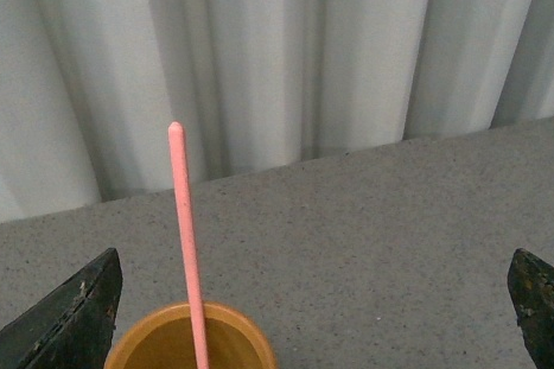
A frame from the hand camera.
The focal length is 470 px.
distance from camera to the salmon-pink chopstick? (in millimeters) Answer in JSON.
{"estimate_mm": 224}
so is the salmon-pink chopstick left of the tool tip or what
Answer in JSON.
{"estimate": true}
